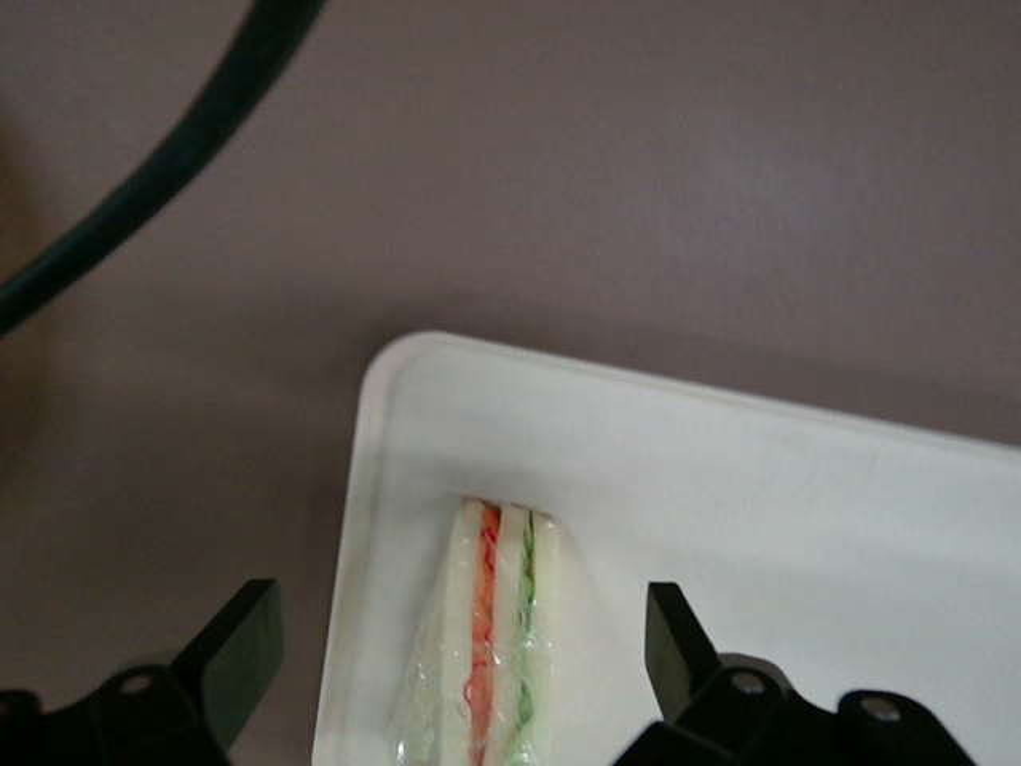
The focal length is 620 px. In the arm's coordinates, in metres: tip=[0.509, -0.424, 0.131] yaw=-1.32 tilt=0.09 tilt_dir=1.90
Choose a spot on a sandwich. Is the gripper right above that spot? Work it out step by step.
Sandwich: at (493, 637)
Where the gripper would land: (512, 456)
Gap right in the image: about -0.005 m
Gap up in the image: about -0.067 m
Image right, in the arm's axes = (cos(yaw), sin(yaw)) = (cos(-1.32), sin(-1.32)) = (0.248, -0.969)
Image up, in the arm's axes = (-sin(yaw), cos(yaw)) = (0.969, 0.248)
Move = gap right * image right + gap up * image up = -0.005 * (0.248, -0.969) + (-0.067) * (0.969, 0.248) = (-0.066, -0.012) m
New position = tip + move = (0.509, -0.424) + (-0.066, -0.012) = (0.443, -0.436) m
Distance to move = sqrt((-0.066)^2 + (-0.012)^2) = 0.067 m
Lined up (within 0.02 m)? 0.067 >= 0.02, so no
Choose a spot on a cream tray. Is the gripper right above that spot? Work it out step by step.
Cream tray: at (766, 511)
Where the gripper would land: (512, 456)
Gap right in the image: about 0.117 m
Gap up in the image: about -0.025 m
Image right, in the arm's axes = (cos(yaw), sin(yaw)) = (cos(-1.32), sin(-1.32)) = (0.248, -0.969)
Image up, in the arm's axes = (-sin(yaw), cos(yaw)) = (0.969, 0.248)
Move = gap right * image right + gap up * image up = 0.117 * (0.248, -0.969) + (-0.025) * (0.969, 0.248) = (0.005, -0.120) m
New position = tip + move = (0.509, -0.424) + (0.005, -0.120) = (0.514, -0.544) m
Distance to move = sqrt(0.005^2 + (-0.120)^2) = 0.120 m
Lined up (within 0.02 m)? 0.120 >= 0.02, so no
